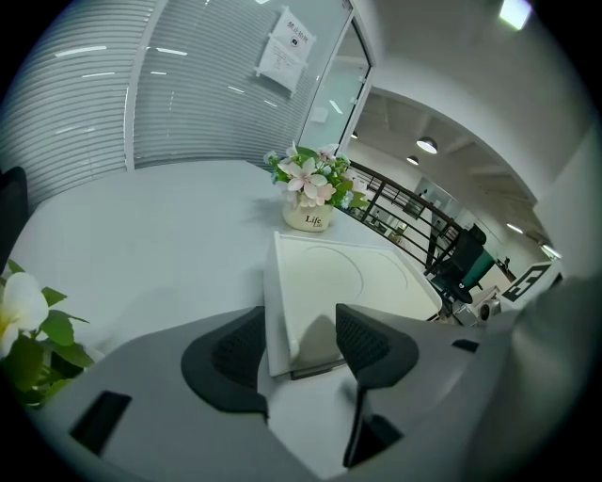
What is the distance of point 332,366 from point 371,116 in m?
5.76

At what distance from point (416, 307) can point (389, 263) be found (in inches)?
3.25

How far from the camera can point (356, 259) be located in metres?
0.19

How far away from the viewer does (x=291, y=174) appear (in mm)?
250

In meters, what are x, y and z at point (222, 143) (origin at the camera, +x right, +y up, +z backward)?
(-0.404, 0.497, -0.607)

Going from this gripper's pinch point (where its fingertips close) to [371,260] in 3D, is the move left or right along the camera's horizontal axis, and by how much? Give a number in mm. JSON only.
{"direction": "right", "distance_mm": 101}

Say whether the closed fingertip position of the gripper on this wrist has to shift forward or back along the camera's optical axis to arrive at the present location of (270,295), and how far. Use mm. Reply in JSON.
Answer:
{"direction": "forward", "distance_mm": 27}

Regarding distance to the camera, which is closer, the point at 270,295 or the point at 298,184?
the point at 270,295

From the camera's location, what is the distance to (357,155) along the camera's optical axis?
4.51m

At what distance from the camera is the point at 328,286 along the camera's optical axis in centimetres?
14.0

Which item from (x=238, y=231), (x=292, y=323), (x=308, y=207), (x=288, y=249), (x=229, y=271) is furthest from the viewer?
(x=308, y=207)

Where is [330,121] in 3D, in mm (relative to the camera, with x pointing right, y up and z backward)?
(363, 1375, -1375)

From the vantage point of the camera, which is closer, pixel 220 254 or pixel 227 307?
pixel 227 307

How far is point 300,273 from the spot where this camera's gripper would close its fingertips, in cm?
3.8

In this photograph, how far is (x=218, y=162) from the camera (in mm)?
601

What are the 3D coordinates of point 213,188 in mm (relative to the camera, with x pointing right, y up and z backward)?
(-260, 150, -375)

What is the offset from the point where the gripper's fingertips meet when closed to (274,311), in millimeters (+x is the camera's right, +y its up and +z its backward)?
(-32, -14, -11)

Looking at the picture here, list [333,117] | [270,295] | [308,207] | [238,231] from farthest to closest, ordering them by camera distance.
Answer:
[333,117]
[308,207]
[238,231]
[270,295]

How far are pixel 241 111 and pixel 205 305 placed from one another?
0.88 metres

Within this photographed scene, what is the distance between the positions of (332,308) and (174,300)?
186mm

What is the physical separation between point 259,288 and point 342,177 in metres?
0.27

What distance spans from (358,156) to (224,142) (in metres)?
5.26

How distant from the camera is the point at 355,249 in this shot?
210 millimetres

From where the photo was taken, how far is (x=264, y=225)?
0.32 metres

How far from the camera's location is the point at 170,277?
15.2 centimetres

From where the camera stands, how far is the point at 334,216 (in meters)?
0.48
